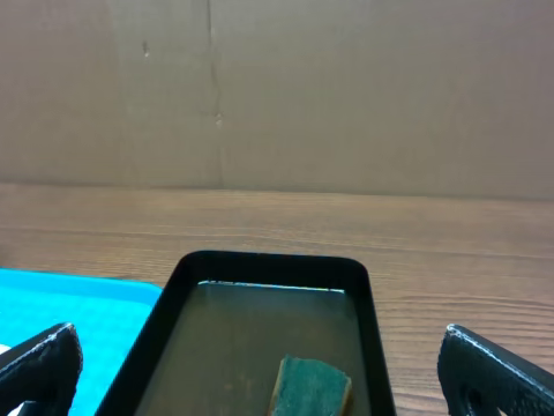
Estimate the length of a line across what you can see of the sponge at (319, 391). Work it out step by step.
Physical size ~ 4.9 cm
Edge pixels: (276, 385), (348, 395)
Size in pixels = sqrt((348 - 276)**2 + (395 - 385)**2) = 73 px
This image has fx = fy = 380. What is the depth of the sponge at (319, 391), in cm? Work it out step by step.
Depth = focal length * physical size / size in pixels = 380 * 4.9 / 73 = 25.5 cm
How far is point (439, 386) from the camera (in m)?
0.286
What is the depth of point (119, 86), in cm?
58.5
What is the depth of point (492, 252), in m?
0.450
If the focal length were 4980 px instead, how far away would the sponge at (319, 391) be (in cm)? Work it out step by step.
Depth = focal length * physical size / size in pixels = 4980 * 4.9 / 73 = 334.3 cm
